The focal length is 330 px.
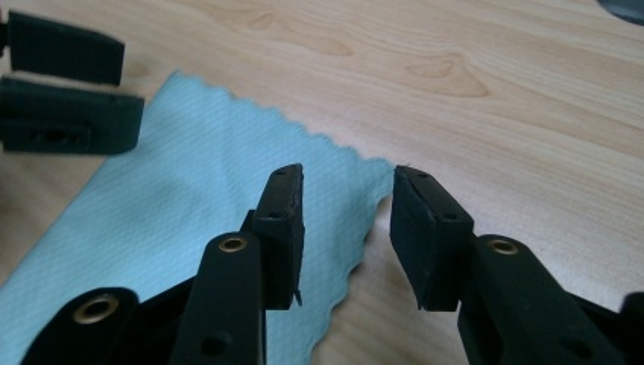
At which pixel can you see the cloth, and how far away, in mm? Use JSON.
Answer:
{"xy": [175, 198], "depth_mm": 145}

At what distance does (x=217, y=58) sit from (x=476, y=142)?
0.14 meters

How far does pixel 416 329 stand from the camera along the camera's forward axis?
110 millimetres

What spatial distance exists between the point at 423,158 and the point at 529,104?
53mm

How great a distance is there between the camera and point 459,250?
68mm

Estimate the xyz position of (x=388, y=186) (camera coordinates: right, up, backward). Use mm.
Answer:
(27, -2, -133)

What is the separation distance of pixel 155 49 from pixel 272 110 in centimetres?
8.9

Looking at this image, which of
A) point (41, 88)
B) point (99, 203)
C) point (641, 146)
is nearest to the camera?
point (41, 88)

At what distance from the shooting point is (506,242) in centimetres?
6.6

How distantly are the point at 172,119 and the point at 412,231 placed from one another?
0.445 ft

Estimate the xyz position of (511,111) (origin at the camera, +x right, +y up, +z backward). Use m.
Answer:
(0.081, 0.030, -0.140)

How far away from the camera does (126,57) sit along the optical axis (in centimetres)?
18.9

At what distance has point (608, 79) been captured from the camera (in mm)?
140

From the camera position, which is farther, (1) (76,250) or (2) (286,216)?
(1) (76,250)

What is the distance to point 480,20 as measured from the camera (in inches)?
6.44

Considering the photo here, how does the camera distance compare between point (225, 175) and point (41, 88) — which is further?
point (225, 175)

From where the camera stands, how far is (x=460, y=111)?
0.470 ft

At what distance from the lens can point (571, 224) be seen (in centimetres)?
11.7
